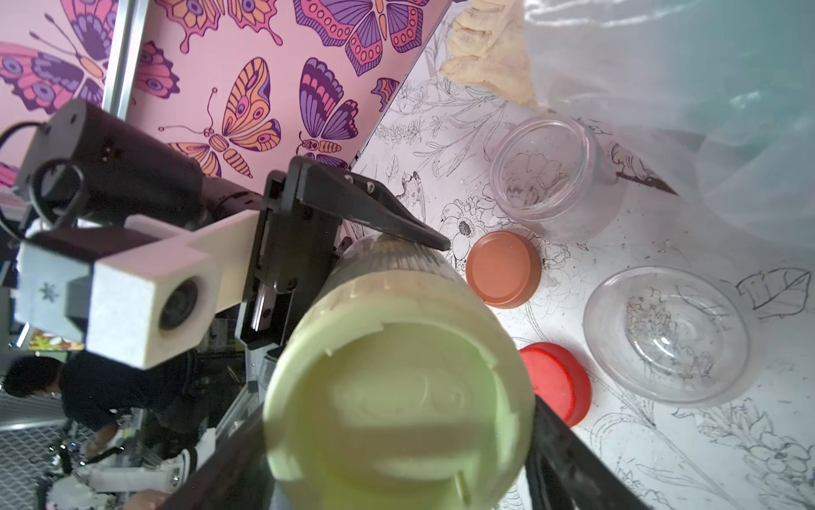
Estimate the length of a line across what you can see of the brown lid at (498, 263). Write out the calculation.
Physical size ≈ 8.3 cm
Opposite edges: (477, 241), (530, 297)
Apparent size = √((530 − 477)² + (297 − 241)²) = 77 px
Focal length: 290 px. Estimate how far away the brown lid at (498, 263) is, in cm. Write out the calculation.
Depth = focal length × physical size ÷ apparent size = 290 × 8.3 ÷ 77 = 31.3 cm
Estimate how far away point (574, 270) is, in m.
0.286
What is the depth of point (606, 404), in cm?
24.8
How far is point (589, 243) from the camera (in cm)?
28.0
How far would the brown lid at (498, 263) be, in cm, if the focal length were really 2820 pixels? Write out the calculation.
Depth = focal length × physical size ÷ apparent size = 2820 × 8.3 ÷ 77 = 304.0 cm
